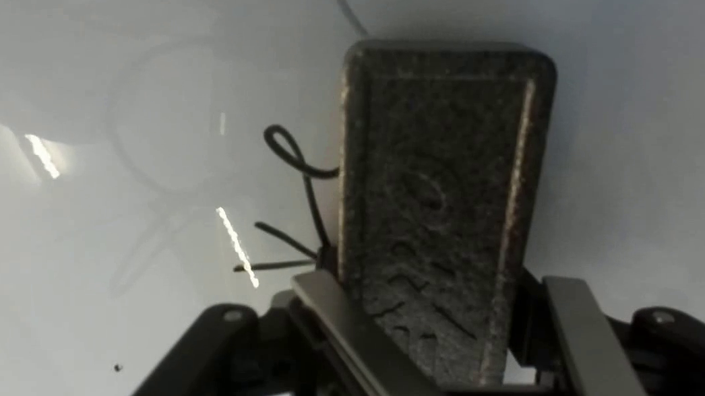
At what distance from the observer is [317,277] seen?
12.8cm

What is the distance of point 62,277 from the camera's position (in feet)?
0.550

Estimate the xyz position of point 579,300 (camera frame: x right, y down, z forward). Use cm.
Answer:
(5.6, 2.5, 12.5)

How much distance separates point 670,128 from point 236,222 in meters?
0.139

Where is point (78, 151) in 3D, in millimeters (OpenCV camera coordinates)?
(-89, -15, 155)

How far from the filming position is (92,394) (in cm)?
18.2

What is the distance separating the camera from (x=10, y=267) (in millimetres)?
166

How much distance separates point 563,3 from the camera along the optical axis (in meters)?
0.145

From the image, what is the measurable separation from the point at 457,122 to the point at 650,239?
3.62 inches

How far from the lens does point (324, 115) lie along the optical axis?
0.155m

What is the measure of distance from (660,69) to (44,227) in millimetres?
201

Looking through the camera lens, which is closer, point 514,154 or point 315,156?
point 514,154

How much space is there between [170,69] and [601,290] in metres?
0.159

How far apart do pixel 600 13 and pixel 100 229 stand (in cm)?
16.9

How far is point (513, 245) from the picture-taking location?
0.431 ft

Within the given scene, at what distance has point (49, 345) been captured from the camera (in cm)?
17.5

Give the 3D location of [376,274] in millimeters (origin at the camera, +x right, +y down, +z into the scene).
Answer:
(6, 21, 135)

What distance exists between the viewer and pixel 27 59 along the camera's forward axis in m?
0.146

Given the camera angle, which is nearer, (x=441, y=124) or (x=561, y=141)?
(x=441, y=124)
